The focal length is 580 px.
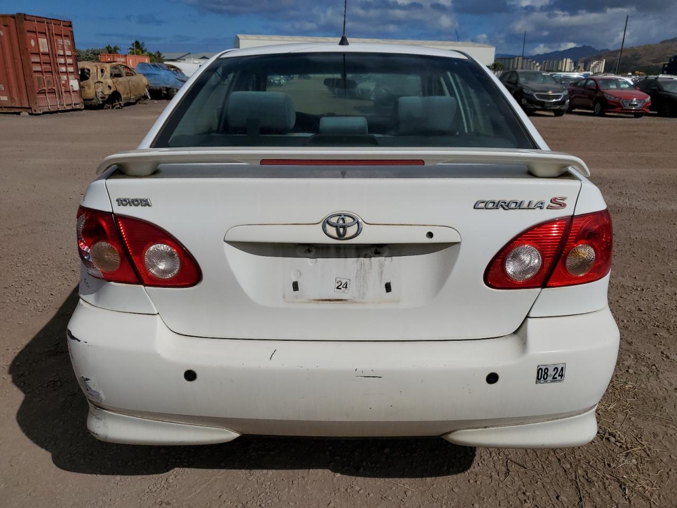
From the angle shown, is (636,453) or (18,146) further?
(18,146)

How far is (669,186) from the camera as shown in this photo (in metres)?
8.47

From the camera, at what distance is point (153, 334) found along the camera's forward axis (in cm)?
187

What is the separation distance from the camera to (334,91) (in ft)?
10.1

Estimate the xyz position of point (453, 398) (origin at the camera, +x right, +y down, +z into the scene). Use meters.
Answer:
(0.37, 0.46, 1.85)

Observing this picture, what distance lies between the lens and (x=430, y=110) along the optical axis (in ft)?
8.84

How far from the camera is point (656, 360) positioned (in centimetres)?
329

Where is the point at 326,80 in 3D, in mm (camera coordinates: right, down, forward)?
(-64, -933, 3098)

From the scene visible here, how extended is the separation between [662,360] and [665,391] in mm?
365

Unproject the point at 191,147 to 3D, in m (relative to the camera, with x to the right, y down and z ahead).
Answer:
(-0.57, -0.41, 2.24)

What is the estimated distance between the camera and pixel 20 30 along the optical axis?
17.5 meters

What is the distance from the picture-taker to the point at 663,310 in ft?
12.9

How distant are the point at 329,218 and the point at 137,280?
671mm

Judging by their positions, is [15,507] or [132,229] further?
[15,507]

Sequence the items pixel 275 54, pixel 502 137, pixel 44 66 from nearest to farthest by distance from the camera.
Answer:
pixel 502 137 → pixel 275 54 → pixel 44 66

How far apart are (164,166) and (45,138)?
508 inches

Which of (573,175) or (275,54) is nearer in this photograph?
(573,175)

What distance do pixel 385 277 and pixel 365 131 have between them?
1041mm

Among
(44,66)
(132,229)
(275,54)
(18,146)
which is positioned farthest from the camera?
(44,66)

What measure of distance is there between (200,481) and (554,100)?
21.2 m

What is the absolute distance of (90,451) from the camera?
2.53m

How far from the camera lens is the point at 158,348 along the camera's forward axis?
1850 mm

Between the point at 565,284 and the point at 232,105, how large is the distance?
1.74m
